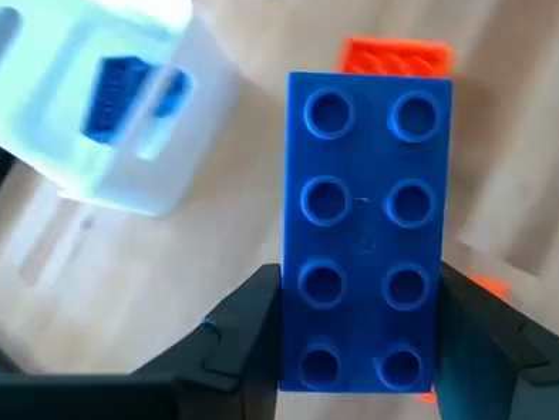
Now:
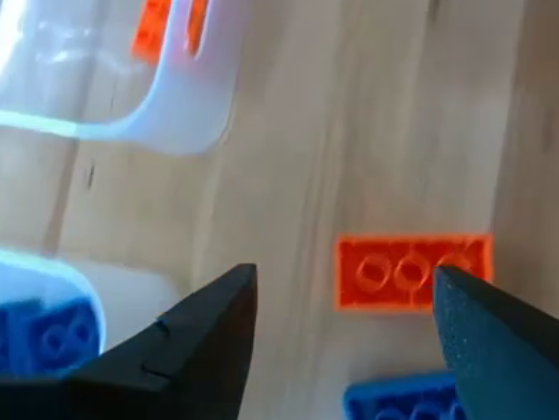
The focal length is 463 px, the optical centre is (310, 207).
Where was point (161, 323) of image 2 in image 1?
on the gripper
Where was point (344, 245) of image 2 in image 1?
[352, 42]
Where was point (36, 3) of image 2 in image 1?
out of view
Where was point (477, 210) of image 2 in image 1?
[458, 50]
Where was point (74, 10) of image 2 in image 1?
out of view
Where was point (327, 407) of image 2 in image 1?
hidden
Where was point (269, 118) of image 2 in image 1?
out of view
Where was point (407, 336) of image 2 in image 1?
hidden
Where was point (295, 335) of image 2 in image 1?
hidden
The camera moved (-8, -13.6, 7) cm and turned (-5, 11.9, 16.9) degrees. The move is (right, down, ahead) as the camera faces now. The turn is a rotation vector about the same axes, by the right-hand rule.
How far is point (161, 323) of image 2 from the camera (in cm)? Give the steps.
In image 1: it moves with the camera, so can't triangulate
Depth by eye ≈ 7.4 cm
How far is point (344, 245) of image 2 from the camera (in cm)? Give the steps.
In image 1: (352, 42)
Lens distortion: small
With the camera's turn undone = (352, 42) rotated by (5, -11.9, -16.9) degrees = (198, 2)
Disparity in y = 2 − 245 = -243 px
Pixels from centre = 2 − 207 = -205 px
Depth = (focal length × move down − pixels from centre × move ahead) ÷ disparity = (463 × (-13.6) − (-205) × 7) ÷ (-243) = (-6296.8 − (-1435)) ÷ (-243) = -4861.8 ÷ (-243) = 20.0 cm
